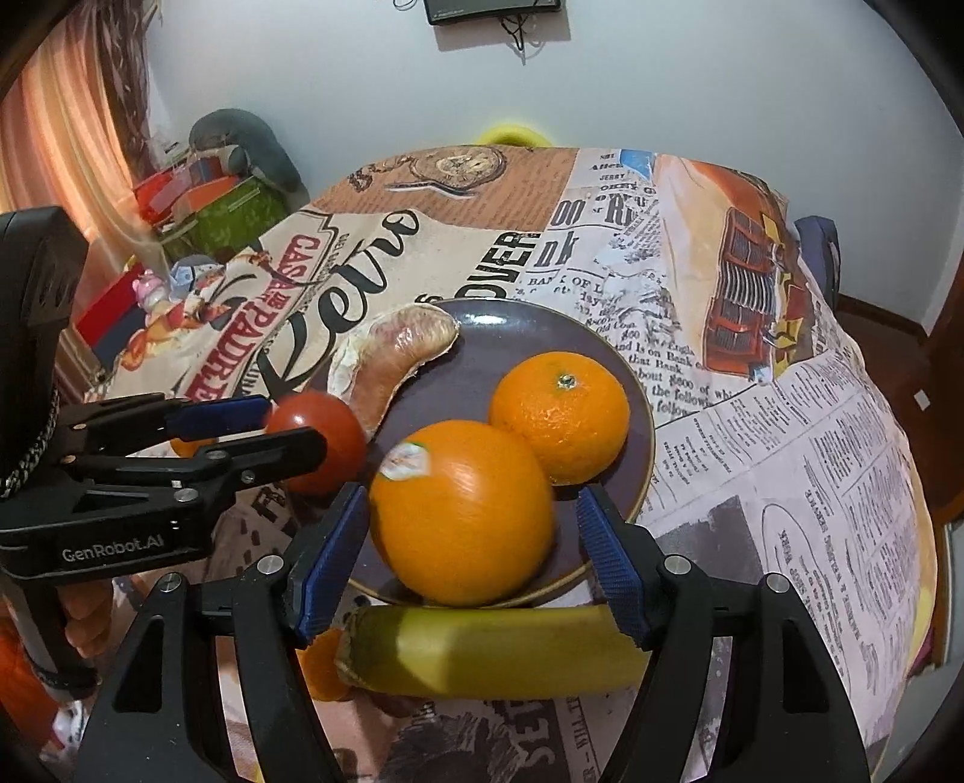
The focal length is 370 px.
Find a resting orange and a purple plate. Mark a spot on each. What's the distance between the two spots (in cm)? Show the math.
Resting orange: pixel (560, 400), depth ≈ 14.8 cm
Purple plate: pixel (503, 332), depth ≈ 23.6 cm
Gap in the image plane ≈ 4.6 cm
Depth gap = 23.6 - 14.8 = 8.8 cm
Total distance = √(gap in the image plane² + depth gap²) = √(4.6² + 8.8²) = 9.9 cm
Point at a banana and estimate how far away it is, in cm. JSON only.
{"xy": [399, 651], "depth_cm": 9.8}
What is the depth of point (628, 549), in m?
0.078
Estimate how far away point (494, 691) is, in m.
0.095
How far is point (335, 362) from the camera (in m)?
0.204
